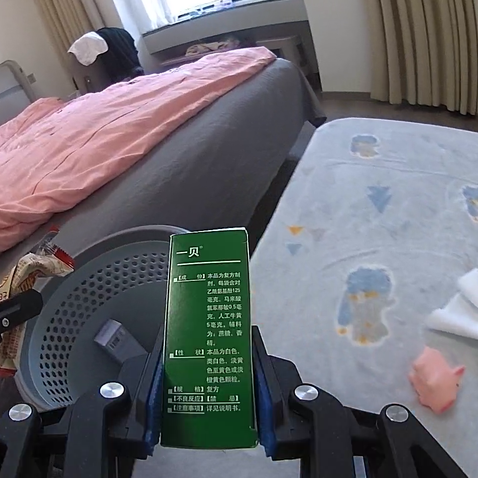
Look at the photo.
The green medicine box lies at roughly 87 mm from the camera.
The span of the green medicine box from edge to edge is 28 mm.
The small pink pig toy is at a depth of 148 mm.
